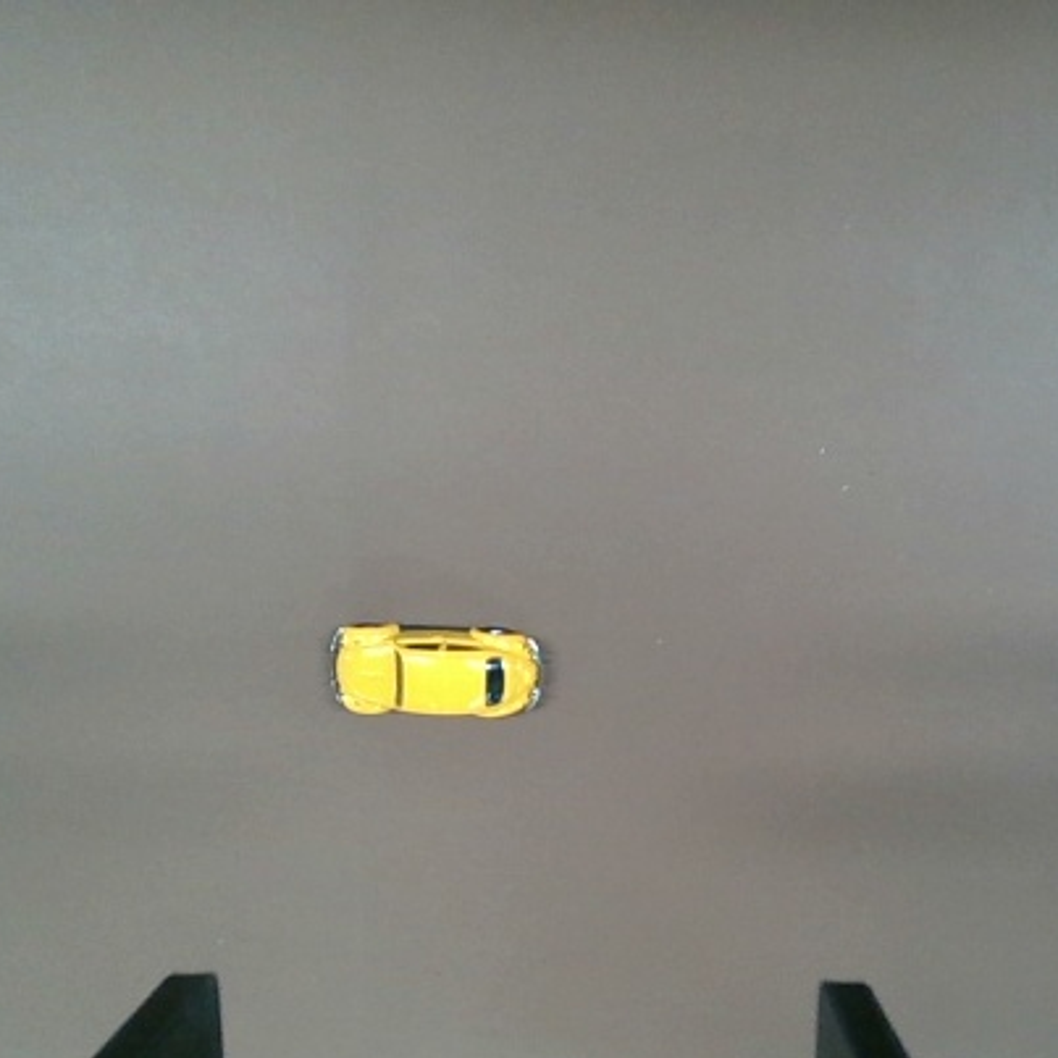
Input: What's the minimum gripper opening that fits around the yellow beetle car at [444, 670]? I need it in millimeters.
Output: 45 mm.
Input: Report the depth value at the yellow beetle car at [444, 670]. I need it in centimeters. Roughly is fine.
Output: 52 cm.
